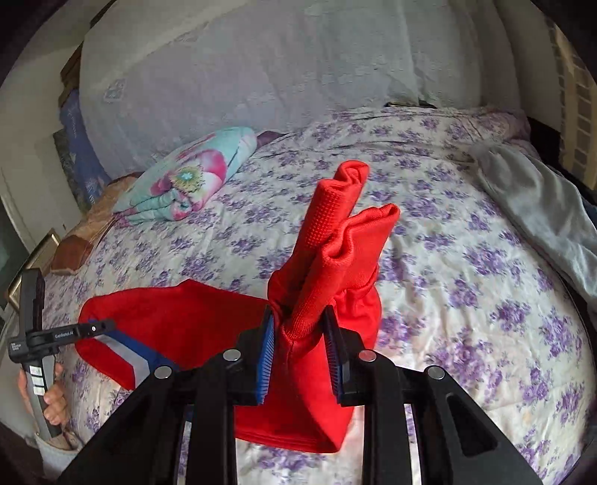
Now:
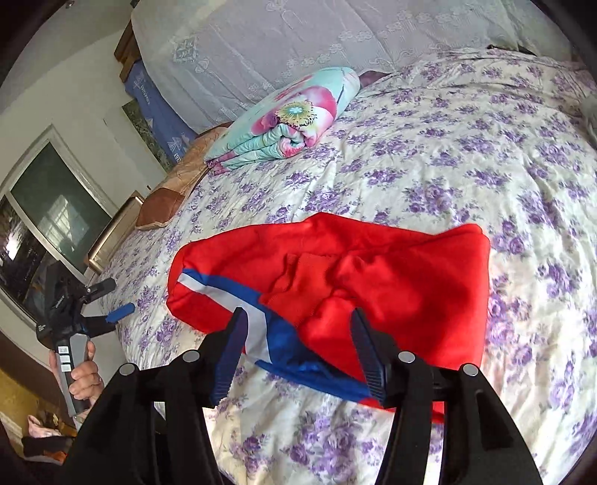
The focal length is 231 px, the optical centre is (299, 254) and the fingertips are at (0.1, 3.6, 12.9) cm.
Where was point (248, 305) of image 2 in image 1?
[135, 354]
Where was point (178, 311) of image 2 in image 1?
[86, 356]
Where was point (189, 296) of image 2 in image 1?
[92, 344]
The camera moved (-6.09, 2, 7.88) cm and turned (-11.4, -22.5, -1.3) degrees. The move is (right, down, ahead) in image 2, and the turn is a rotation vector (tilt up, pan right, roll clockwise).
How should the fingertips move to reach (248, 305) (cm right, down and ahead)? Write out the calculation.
Same point in image 1: (135, 354)
Lens distortion: too large to triangulate
Estimated depth ≈ 25.7 cm
Right of the camera ≈ -5.9 cm
Down from the camera ≈ 5.8 cm
Offset = (right, down, depth) - fingertips = (-5.9, 5.8, 25.7) - (0.1, 3.6, 12.9) = (-6.0, 2.2, 12.8) cm
Between the fingers? no
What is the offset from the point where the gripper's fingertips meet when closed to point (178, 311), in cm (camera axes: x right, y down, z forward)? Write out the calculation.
Same point in image 1: (86, 356)
Lens distortion: too large to triangulate
Estimated depth ≈ 28.5 cm
Right of the camera ≈ -17.1 cm
Down from the camera ≈ 8.0 cm
Offset = (right, down, depth) - fingertips = (-17.1, 8.0, 28.5) - (0.1, 3.6, 12.9) = (-17.2, 4.4, 15.6) cm
Between the fingers? no
